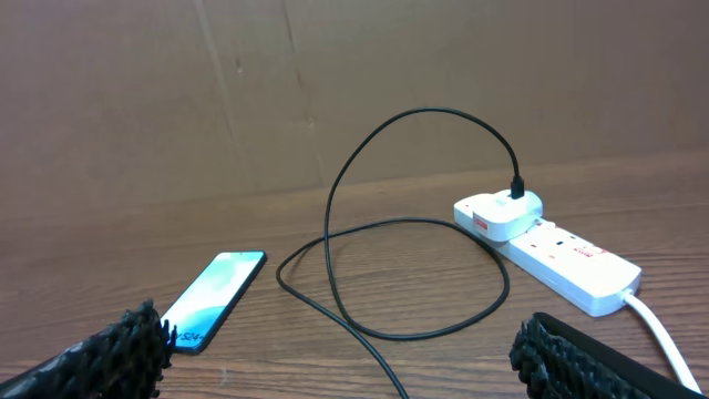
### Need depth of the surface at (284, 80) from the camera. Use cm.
58.3

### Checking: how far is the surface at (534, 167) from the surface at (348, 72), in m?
0.329

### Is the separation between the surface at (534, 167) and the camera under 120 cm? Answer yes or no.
yes

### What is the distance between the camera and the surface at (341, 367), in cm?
29.8

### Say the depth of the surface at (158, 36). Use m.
0.582

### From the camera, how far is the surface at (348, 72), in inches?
22.2

